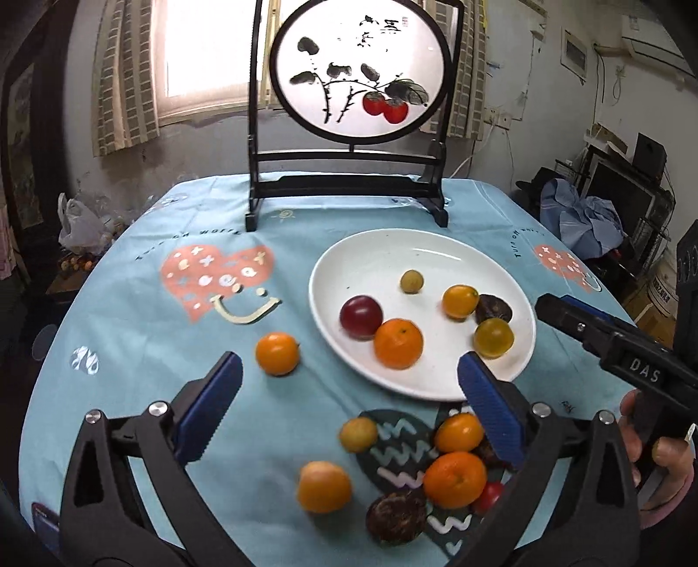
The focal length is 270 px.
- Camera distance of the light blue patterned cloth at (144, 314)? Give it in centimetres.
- 23.8 cm or so.
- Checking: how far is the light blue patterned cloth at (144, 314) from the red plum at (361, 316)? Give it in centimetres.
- roughly 24.5 cm
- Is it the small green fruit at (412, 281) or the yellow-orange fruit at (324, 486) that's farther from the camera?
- the small green fruit
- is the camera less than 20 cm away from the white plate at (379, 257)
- no
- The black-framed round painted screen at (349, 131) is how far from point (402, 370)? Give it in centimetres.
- I'd say 38.6 cm.
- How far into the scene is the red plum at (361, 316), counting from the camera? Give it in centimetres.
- Close to 23.5 cm.
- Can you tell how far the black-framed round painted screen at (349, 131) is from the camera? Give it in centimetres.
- The depth is 41.3 cm.
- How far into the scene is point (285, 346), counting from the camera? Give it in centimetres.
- 21.4 cm from the camera.
